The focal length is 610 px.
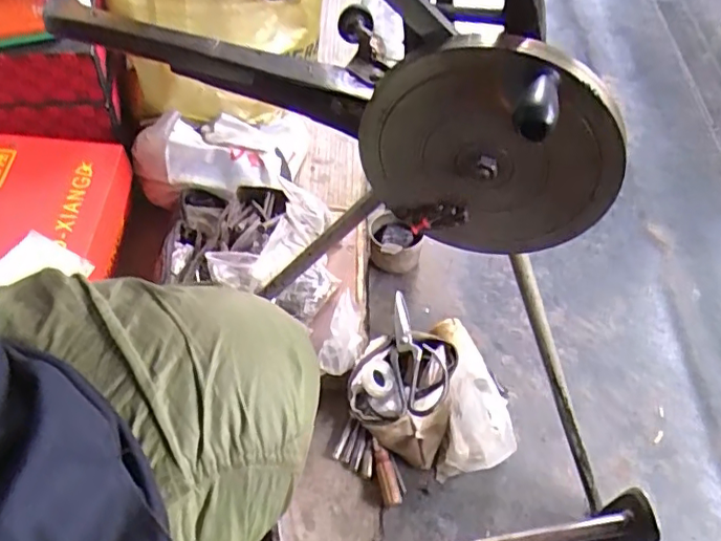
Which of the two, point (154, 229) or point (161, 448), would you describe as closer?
point (161, 448)

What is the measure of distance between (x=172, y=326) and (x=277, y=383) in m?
0.064

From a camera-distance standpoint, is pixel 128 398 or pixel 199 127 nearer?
pixel 128 398

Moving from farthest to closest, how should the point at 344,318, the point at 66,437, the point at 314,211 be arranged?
the point at 314,211, the point at 344,318, the point at 66,437

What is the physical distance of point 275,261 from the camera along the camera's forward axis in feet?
2.393

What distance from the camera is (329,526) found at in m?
0.692

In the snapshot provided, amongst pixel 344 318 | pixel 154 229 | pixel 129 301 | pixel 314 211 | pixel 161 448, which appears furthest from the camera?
pixel 154 229

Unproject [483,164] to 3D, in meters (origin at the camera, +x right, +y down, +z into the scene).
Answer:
(0.085, -0.074, 0.420)

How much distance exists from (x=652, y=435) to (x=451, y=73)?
23.33 inches

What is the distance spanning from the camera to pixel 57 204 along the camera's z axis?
0.731 meters

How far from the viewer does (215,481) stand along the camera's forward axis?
0.318m

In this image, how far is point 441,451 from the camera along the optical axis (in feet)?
2.471

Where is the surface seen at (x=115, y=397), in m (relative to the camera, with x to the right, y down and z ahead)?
(-0.125, 0.065, 0.309)

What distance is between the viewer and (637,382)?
824 mm

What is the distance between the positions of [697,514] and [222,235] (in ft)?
2.180

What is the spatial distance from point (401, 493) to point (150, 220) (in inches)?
19.98

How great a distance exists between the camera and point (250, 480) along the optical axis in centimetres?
32.6

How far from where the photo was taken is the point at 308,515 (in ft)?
2.283

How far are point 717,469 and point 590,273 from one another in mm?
323

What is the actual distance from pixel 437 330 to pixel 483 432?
0.524 feet

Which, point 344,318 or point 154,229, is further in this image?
point 154,229

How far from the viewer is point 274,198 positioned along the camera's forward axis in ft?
2.645

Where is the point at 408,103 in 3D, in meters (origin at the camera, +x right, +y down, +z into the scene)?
(0.033, -0.114, 0.415)
